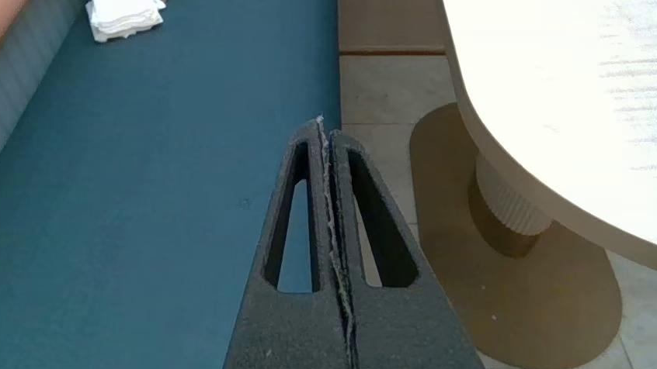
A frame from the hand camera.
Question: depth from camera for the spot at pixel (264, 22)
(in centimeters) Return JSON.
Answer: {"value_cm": 94.9}

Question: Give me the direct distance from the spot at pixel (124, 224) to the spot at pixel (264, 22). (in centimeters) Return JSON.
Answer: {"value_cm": 49.4}

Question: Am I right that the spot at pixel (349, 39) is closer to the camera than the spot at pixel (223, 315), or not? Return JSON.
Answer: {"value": false}

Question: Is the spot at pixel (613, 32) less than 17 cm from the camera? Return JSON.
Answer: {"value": false}

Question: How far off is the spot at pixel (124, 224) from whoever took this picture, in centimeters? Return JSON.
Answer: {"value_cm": 65.5}

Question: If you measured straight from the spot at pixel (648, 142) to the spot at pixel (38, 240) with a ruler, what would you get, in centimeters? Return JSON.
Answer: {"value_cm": 66.7}

